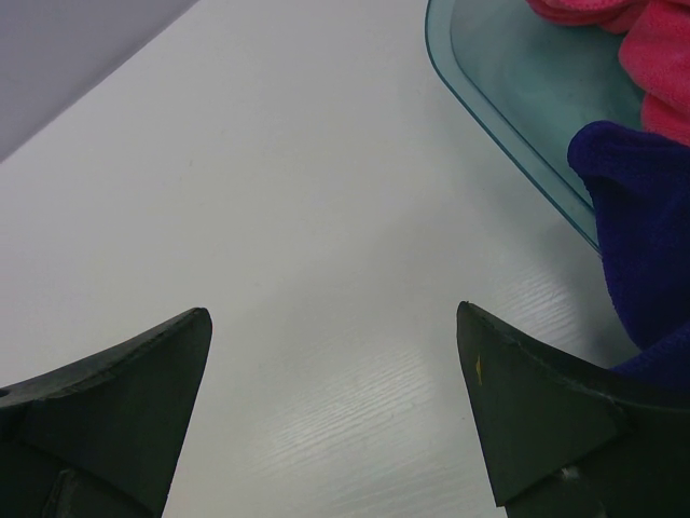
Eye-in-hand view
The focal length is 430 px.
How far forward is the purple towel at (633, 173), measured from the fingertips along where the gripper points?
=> 2.2 in
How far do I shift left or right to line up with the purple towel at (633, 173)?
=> right 4.8 in
